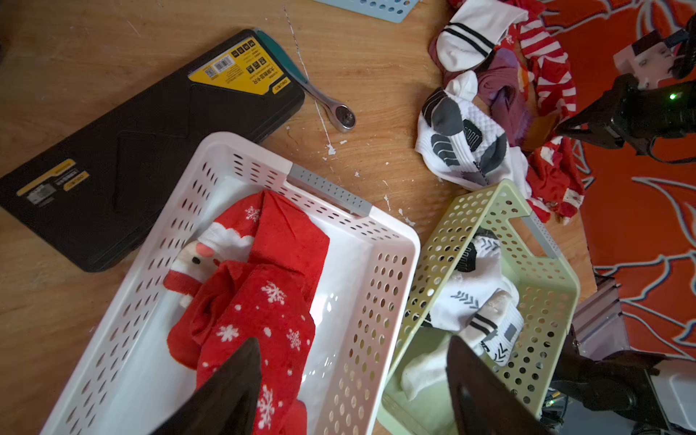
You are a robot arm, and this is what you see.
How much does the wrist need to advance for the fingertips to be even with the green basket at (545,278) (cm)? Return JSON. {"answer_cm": 23.1}
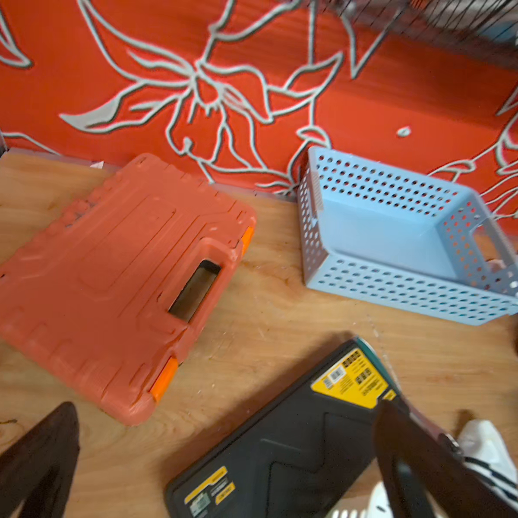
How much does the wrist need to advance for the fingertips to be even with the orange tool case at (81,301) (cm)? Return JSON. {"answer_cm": 15.2}
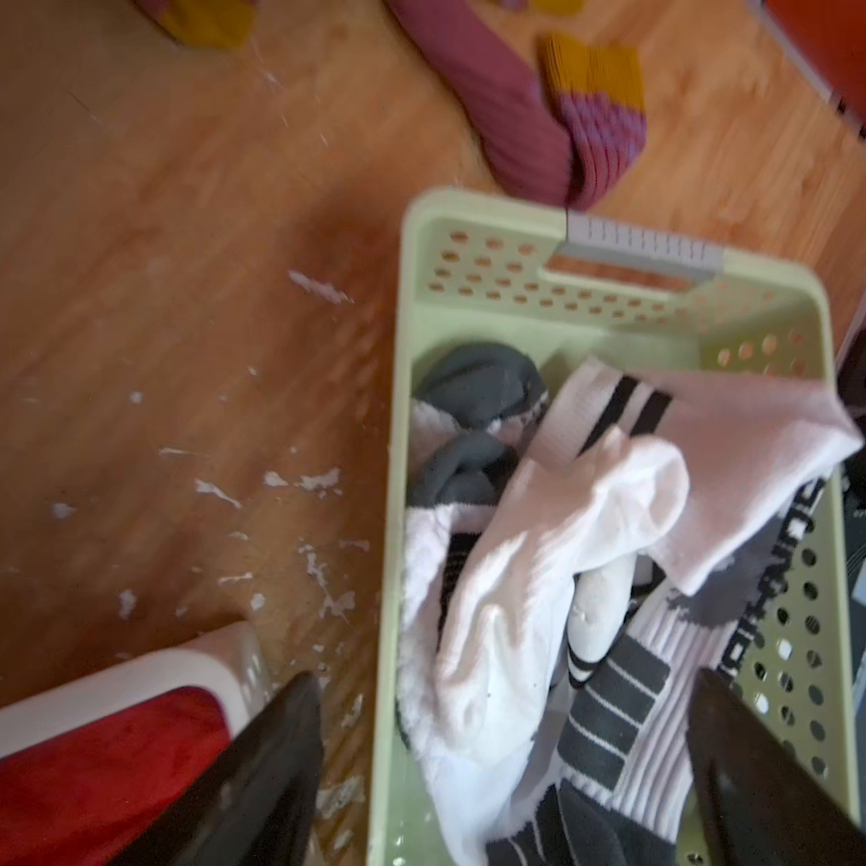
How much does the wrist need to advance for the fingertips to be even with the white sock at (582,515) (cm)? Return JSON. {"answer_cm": 8.5}
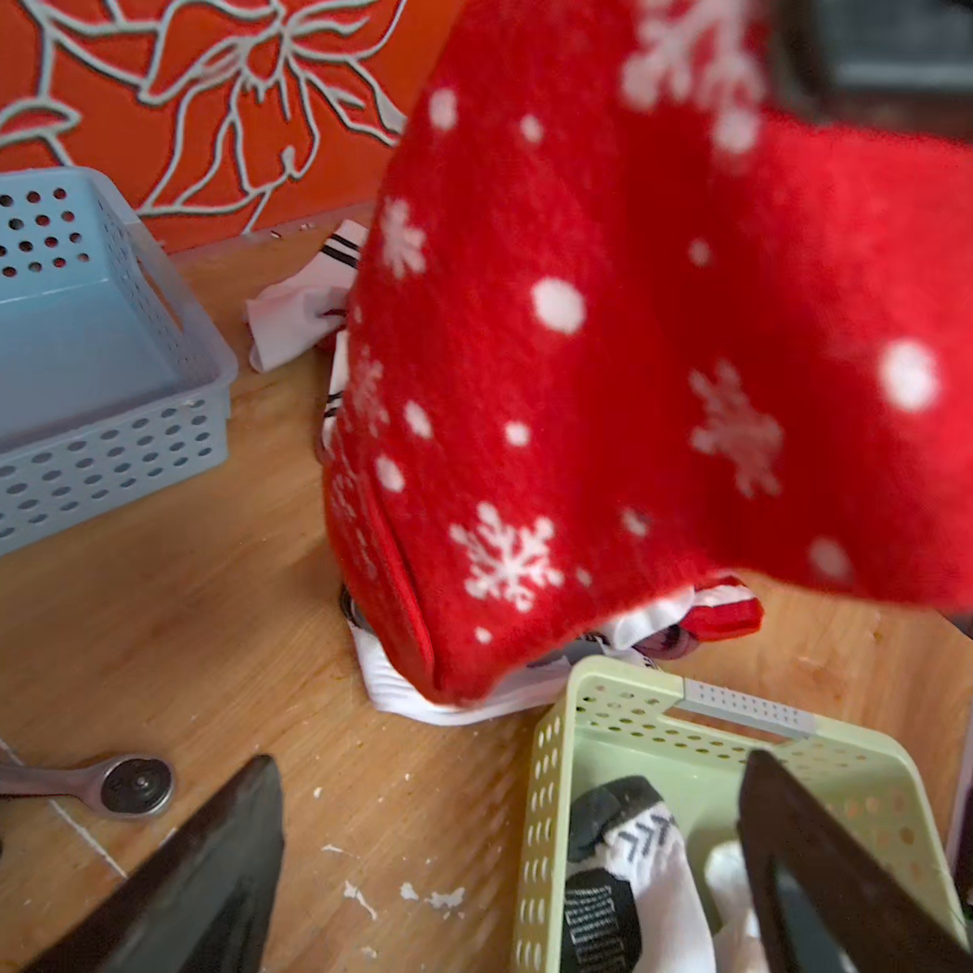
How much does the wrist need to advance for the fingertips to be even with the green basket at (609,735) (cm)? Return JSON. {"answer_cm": 16.4}
